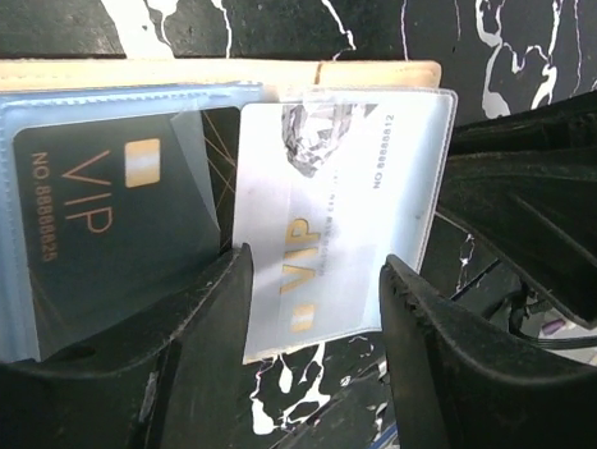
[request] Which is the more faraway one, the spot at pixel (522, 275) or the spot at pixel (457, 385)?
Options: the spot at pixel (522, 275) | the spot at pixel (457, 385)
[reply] the spot at pixel (522, 275)
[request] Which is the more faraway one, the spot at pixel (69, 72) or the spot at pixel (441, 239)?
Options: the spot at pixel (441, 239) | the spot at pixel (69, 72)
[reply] the spot at pixel (441, 239)
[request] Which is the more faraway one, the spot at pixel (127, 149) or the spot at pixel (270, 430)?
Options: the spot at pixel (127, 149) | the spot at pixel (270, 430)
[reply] the spot at pixel (270, 430)
